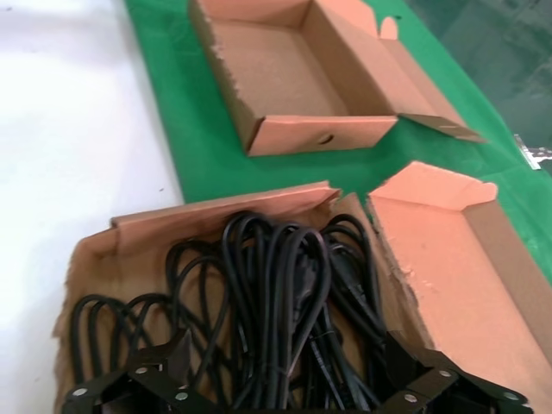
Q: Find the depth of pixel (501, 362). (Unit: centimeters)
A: Estimated at 28.7 centimeters.
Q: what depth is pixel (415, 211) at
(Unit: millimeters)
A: Looks like 351 millimeters.
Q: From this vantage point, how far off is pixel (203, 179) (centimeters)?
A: That's 31.2 centimeters.
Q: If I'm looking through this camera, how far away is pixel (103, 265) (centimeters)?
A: I'd estimate 24.0 centimeters.
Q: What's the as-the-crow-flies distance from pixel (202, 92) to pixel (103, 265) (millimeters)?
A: roughly 213 millimeters
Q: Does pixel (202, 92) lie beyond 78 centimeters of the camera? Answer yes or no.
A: no
